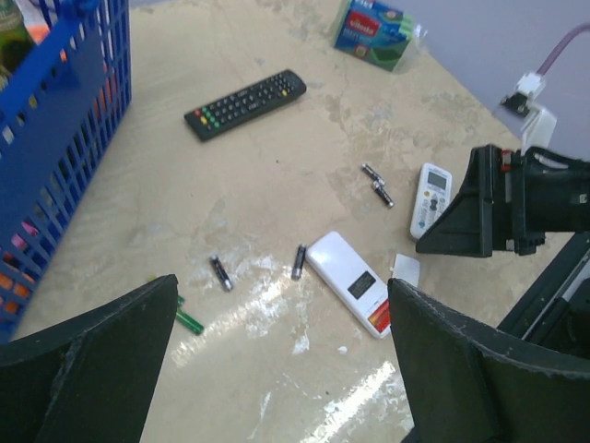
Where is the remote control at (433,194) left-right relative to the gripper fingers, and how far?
0.198 m to the right
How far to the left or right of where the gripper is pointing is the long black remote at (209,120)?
0.111 m to the left
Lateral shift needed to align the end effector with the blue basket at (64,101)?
0.185 m to the left
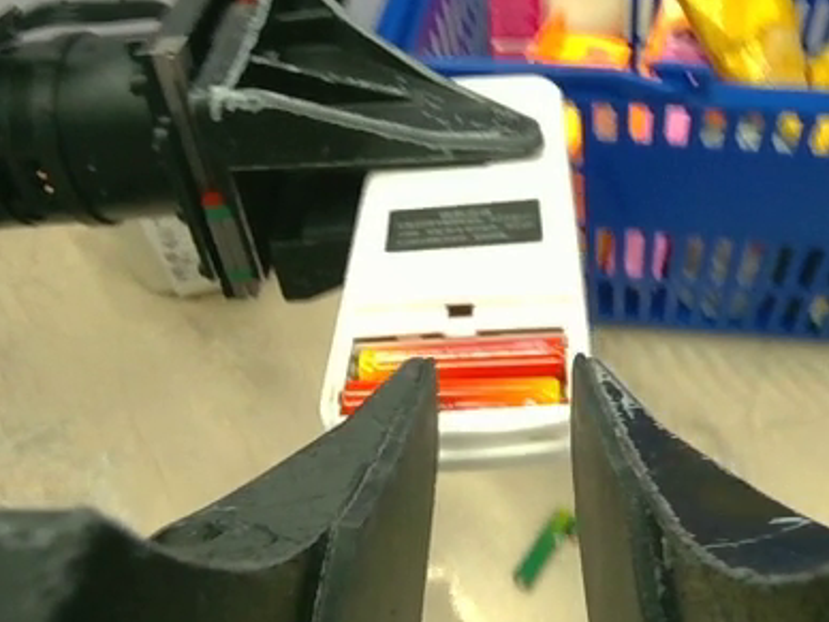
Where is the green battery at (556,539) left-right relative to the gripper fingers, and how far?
0.026 m to the right
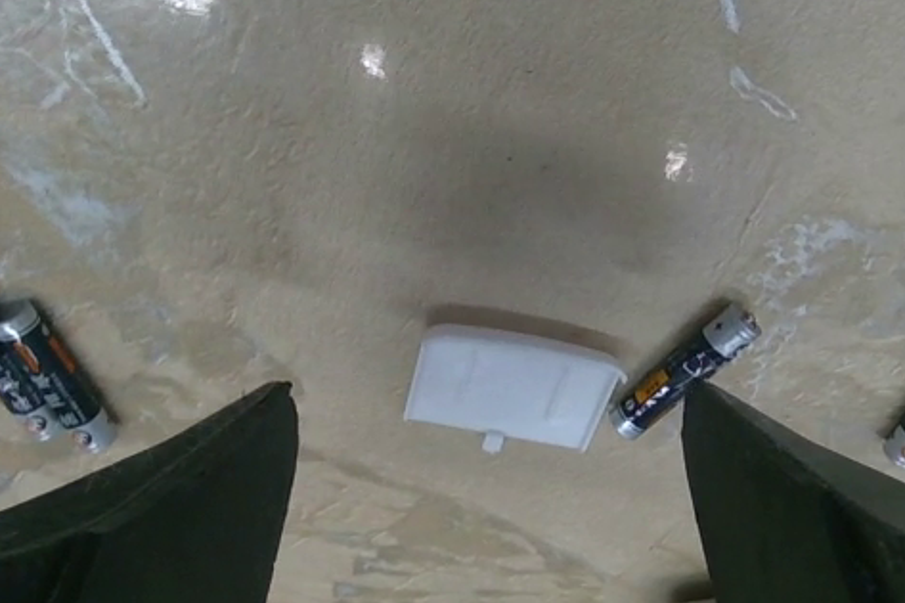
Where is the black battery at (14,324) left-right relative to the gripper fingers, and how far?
0.106 m to the left
